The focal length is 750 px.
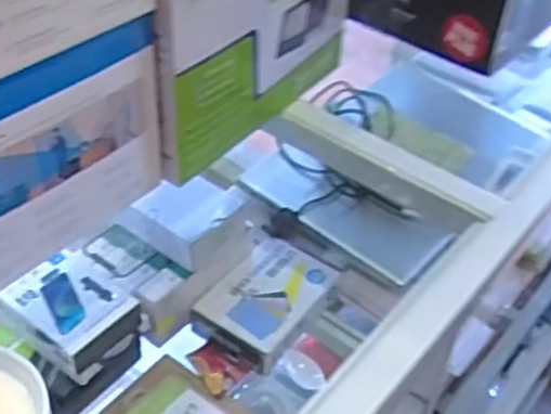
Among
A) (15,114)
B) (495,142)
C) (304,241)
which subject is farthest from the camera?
(495,142)

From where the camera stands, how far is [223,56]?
22.16 inches

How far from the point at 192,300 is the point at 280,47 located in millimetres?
302

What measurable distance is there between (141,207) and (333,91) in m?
0.341

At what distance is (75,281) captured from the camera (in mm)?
724

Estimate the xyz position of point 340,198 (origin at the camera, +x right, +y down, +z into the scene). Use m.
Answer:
(0.078, -0.010, 0.906)

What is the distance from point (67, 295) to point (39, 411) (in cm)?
37.7

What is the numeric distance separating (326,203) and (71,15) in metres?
0.499

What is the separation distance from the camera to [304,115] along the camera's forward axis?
685 mm

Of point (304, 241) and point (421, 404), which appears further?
point (304, 241)

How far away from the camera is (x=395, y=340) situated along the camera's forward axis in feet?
1.632

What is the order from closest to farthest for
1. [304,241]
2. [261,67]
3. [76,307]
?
1. [261,67]
2. [76,307]
3. [304,241]

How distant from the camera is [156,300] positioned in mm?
748

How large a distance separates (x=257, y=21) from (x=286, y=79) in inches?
3.96

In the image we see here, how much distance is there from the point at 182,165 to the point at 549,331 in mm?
1066

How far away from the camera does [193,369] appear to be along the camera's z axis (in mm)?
767

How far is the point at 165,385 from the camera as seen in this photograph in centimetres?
74.9

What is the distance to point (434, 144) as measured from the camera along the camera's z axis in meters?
0.981

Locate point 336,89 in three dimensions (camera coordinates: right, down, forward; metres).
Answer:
(0.079, -0.153, 0.981)

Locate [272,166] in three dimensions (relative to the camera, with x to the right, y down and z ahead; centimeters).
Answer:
(-0.4, -5.1, 94.6)

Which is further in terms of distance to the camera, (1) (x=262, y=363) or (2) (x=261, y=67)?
(1) (x=262, y=363)

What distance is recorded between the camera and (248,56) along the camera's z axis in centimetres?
59.0

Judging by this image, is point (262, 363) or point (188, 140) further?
point (262, 363)
